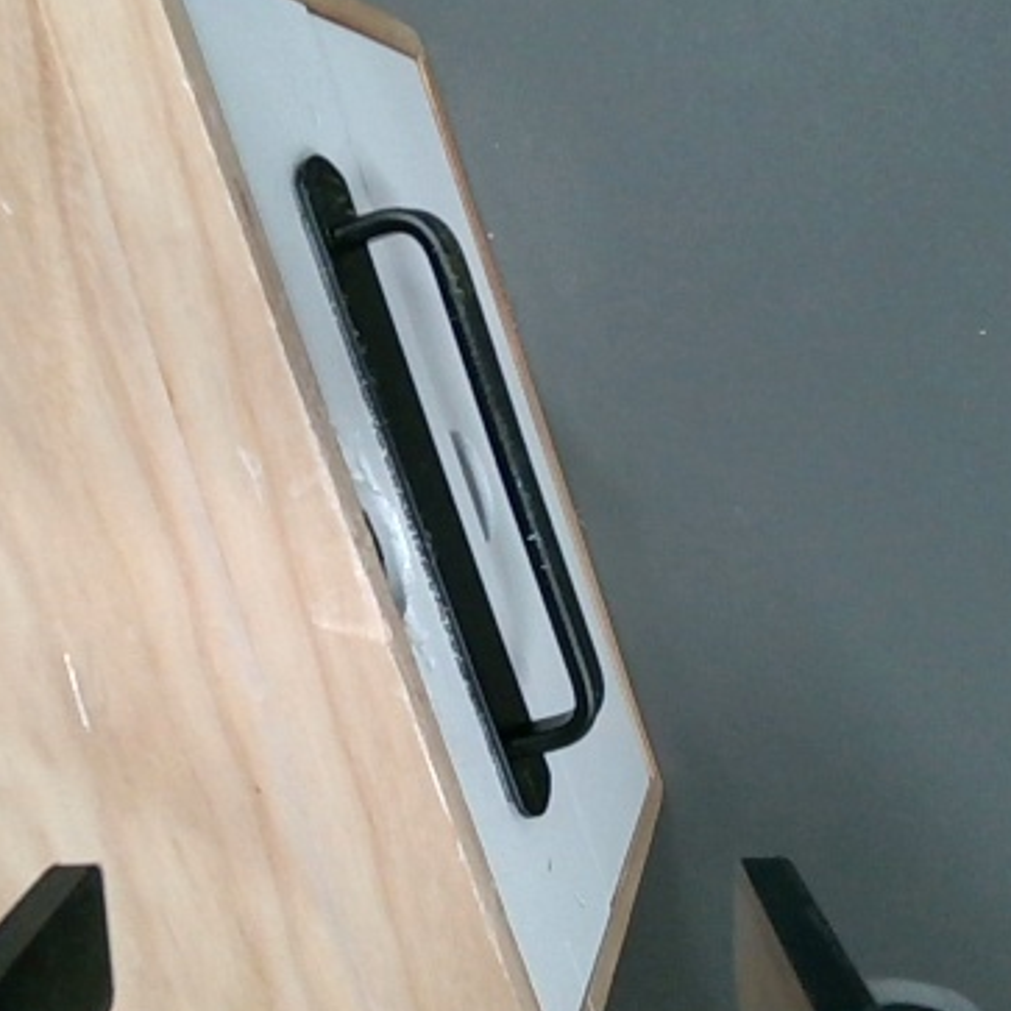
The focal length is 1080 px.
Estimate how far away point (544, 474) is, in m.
0.45
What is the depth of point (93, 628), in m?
0.30
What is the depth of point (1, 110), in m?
0.27
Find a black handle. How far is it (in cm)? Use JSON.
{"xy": [524, 736], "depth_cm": 32.8}
